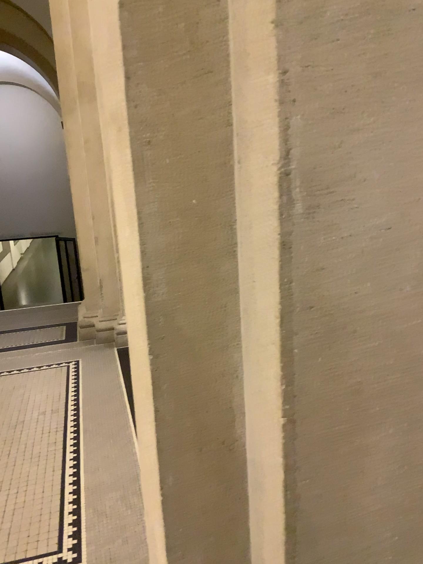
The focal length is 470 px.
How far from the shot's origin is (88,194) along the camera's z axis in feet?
14.8

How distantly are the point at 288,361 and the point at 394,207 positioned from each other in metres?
0.30

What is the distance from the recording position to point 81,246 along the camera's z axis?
15.4 ft

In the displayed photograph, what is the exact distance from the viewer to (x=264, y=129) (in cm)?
70

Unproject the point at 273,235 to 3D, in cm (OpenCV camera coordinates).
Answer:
(10, -6, 72)

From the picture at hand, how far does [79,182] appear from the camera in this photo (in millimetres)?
4500

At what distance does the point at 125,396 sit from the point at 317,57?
310cm

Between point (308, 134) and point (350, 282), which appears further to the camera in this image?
point (350, 282)

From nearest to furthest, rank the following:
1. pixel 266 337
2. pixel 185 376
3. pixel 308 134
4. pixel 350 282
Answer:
pixel 308 134, pixel 350 282, pixel 266 337, pixel 185 376

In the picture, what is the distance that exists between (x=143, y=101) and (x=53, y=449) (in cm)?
255

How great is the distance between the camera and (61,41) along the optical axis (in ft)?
14.2

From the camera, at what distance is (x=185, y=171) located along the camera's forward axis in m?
0.81

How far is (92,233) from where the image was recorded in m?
4.60

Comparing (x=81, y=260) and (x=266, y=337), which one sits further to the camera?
(x=81, y=260)

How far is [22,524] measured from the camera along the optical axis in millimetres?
2193

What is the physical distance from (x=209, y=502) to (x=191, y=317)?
40 centimetres

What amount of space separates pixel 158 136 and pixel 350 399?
1.80ft

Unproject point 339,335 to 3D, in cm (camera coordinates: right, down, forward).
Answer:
(21, 10, 76)

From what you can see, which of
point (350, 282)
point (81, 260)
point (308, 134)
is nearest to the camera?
point (308, 134)

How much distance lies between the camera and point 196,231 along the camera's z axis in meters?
0.84

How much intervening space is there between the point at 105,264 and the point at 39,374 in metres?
1.23

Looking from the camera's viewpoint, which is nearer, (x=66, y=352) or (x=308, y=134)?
(x=308, y=134)

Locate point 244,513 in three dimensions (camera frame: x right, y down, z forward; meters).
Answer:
(0.07, 0.51, 1.00)
